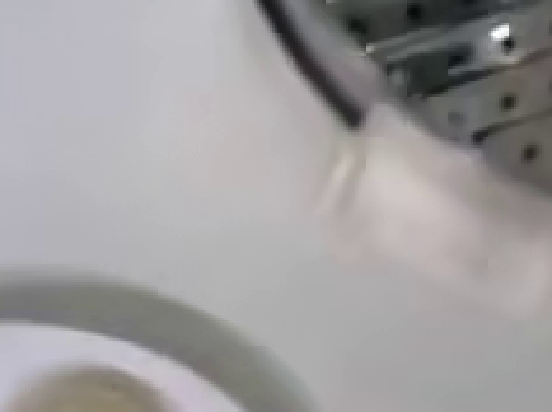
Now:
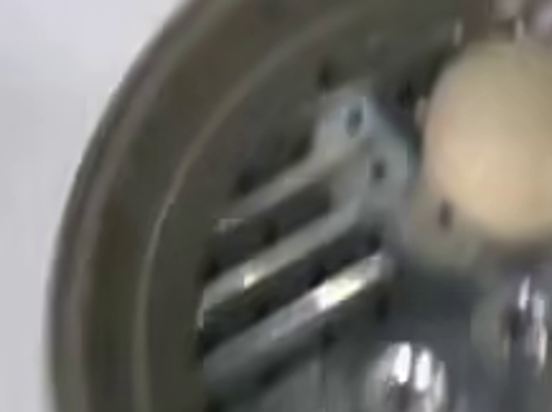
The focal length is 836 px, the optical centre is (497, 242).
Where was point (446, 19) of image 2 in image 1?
out of view
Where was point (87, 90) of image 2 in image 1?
out of view
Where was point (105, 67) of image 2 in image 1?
out of view
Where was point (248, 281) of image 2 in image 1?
out of view
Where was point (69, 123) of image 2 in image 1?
out of view
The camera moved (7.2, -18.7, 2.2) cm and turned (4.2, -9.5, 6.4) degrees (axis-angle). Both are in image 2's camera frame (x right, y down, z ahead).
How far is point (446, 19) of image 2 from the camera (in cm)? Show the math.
In image 1: out of view, so can't triangulate
Depth ≈ 35.0 cm
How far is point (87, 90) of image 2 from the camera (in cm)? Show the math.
In image 1: out of view, so can't triangulate
Depth ≈ 46.8 cm
